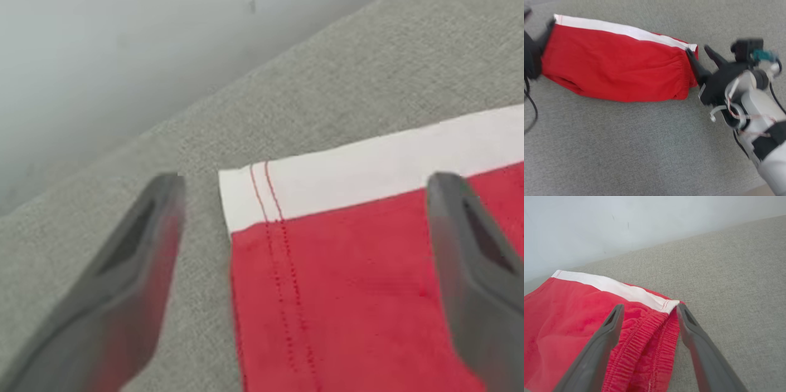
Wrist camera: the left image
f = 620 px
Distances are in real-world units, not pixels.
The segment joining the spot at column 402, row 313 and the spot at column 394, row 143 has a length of 7 cm.
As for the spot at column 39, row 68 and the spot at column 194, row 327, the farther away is the spot at column 39, row 68.
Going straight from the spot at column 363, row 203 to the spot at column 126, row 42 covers 20 cm.
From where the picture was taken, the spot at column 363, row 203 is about 21 cm away.
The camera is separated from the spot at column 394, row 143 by 23 cm.
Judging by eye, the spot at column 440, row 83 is 24 cm from the camera.
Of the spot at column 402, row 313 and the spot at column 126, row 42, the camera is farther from the spot at column 126, row 42.
